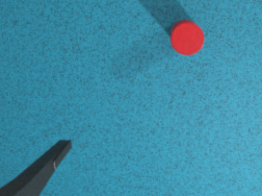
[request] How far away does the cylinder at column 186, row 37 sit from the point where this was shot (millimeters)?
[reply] About 281 millimeters
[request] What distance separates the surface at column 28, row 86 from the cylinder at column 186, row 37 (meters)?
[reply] About 0.215 meters
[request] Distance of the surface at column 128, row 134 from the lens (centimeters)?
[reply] About 39.1 centimeters
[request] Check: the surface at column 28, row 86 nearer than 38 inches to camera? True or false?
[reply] True
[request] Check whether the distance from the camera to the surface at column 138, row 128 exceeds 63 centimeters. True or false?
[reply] False
